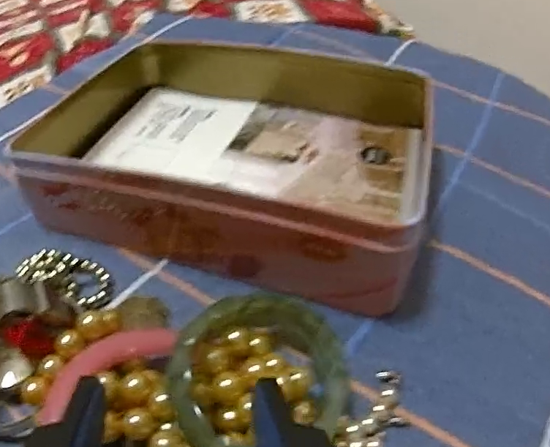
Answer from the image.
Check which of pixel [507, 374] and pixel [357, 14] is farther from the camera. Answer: Pixel [357, 14]
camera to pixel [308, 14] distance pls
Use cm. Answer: 49.4 centimetres
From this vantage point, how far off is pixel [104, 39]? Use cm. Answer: 42.6 centimetres
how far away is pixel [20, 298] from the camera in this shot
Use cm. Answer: 13.7 centimetres
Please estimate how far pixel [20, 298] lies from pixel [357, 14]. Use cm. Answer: 53.7 centimetres
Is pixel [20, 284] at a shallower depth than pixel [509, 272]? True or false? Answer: True
